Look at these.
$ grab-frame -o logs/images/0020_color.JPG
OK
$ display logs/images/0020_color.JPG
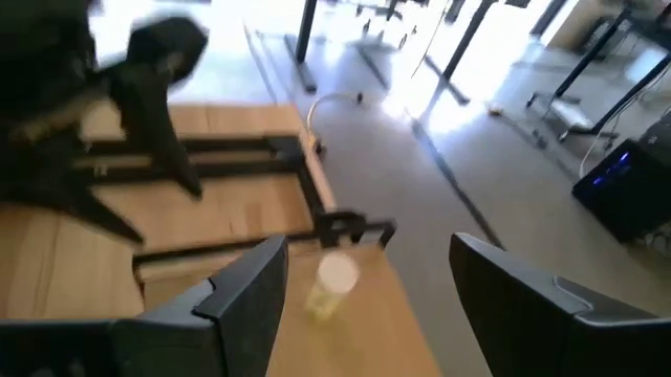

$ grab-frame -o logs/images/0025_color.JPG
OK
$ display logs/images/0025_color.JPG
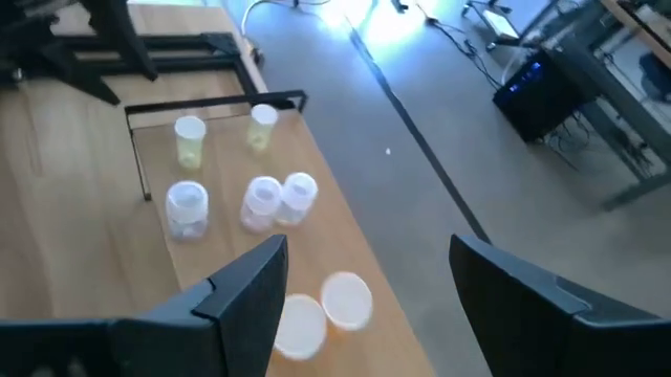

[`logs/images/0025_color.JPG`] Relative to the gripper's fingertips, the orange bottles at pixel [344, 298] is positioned 0.009 m left, 0.128 m down and 0.134 m forward.
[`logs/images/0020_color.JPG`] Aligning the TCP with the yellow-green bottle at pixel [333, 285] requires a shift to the left.
